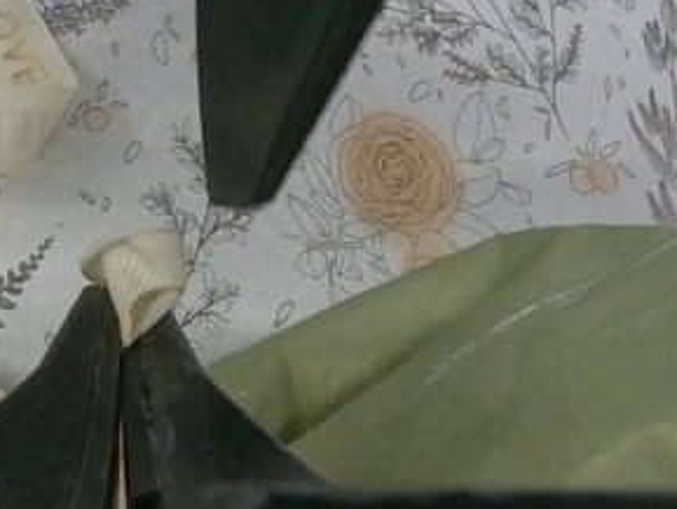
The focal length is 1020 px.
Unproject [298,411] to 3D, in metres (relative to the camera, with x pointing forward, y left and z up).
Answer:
(0.233, 0.010, -0.035)

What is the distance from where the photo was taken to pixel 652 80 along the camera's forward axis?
368 mm

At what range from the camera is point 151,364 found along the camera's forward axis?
0.363 ft

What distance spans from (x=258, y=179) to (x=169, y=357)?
0.04 m

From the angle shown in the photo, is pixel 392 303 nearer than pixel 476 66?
Yes

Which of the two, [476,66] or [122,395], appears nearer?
[122,395]

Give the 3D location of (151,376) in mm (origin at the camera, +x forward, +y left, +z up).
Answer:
(107, 20, -13)

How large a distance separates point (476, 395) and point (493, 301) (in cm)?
2.9

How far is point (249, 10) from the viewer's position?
136mm

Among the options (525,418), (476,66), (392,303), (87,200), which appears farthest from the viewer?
(476,66)

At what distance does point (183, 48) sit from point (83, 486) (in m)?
0.24

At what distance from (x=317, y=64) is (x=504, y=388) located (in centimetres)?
9.5

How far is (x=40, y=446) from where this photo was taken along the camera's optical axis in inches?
3.39

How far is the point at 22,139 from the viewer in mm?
271

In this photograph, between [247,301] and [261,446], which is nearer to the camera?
[261,446]

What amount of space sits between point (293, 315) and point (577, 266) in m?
0.09

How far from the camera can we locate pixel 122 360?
116 millimetres

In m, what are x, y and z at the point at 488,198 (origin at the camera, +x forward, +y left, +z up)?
(0.327, -0.044, 0.018)

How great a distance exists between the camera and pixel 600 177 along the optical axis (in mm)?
346

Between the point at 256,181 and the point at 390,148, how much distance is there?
0.18 meters

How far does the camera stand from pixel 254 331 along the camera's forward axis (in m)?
0.28

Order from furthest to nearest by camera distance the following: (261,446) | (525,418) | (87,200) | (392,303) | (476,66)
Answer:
(476,66)
(87,200)
(392,303)
(525,418)
(261,446)

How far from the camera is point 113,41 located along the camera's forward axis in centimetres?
29.4
